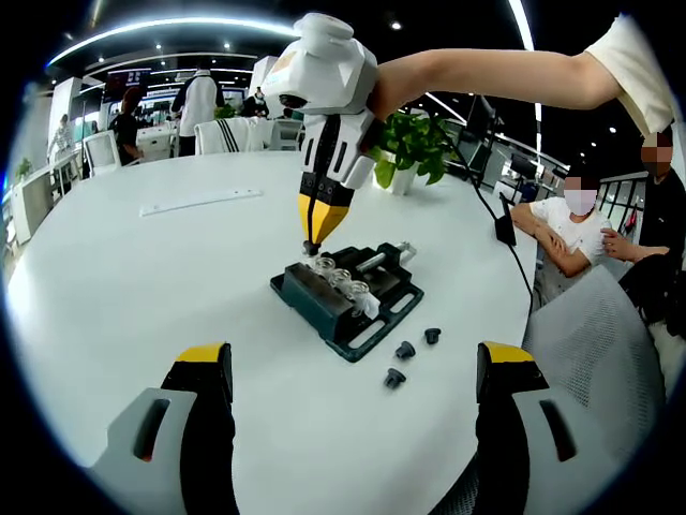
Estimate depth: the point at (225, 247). 0.294 m.
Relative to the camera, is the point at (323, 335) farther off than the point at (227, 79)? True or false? False.
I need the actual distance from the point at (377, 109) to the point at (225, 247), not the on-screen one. 0.267 m.
